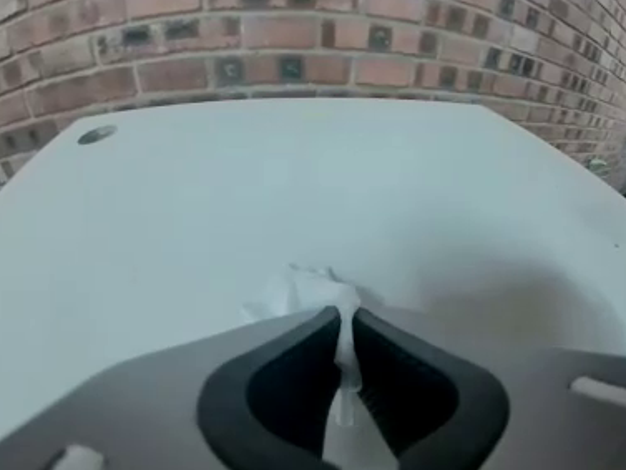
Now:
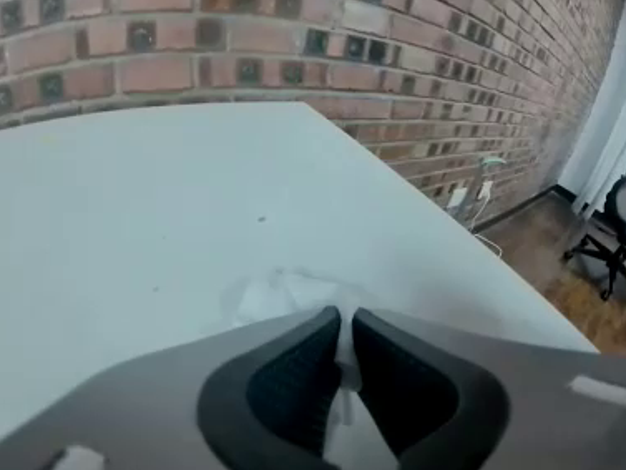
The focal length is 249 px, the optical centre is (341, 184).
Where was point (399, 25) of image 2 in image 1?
[543, 46]
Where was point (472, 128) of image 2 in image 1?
[577, 132]
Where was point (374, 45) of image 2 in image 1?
[526, 61]
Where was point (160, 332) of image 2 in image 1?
[570, 232]
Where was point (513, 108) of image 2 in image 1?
[608, 115]
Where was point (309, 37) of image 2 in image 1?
[490, 54]
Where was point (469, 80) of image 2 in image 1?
[580, 90]
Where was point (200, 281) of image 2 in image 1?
[562, 211]
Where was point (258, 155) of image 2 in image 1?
[510, 146]
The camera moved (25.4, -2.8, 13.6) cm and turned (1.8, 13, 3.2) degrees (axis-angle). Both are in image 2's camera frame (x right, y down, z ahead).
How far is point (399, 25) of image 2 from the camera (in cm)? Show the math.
Match in image 1: (543, 46)
Lens distortion: too large to triangulate
Depth by eye: about 47.1 cm
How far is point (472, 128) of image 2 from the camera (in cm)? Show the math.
Match in image 1: (577, 132)
Lens distortion: too large to triangulate
Depth by eye: about 80.8 cm
